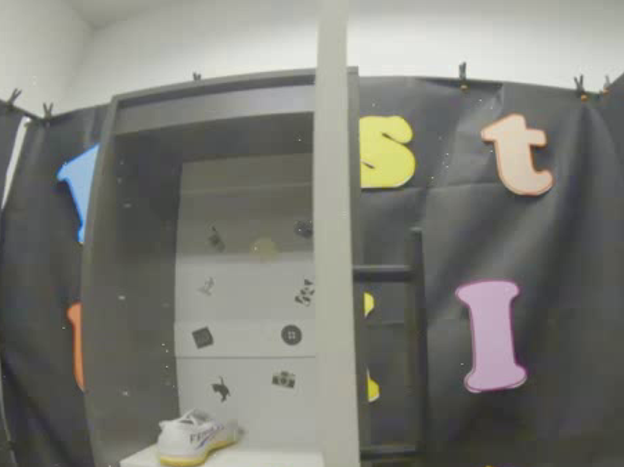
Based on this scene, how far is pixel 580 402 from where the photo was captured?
90.9 centimetres

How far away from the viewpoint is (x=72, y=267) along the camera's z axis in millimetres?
1092

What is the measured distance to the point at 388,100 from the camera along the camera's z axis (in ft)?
4.027

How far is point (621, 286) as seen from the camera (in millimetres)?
931

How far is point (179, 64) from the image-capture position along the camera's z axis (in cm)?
171.4

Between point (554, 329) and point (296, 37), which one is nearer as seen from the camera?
point (554, 329)

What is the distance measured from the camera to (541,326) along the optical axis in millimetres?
1003

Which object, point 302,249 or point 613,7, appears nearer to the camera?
point 302,249

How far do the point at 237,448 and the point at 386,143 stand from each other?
3.070 ft

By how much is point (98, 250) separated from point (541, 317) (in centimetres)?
100.6

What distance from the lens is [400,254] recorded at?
1.122 meters

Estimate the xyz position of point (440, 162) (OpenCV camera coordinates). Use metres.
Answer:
(0.340, -0.230, 1.163)

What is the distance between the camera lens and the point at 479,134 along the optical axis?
1152 mm

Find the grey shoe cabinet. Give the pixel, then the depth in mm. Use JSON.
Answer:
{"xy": [139, 256], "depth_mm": 709}

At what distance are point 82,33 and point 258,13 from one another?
94.7 cm

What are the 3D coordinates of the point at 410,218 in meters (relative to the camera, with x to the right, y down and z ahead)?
(0.252, -0.047, 1.141)

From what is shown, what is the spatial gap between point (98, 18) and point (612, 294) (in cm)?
261.2

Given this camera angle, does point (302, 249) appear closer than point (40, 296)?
Yes
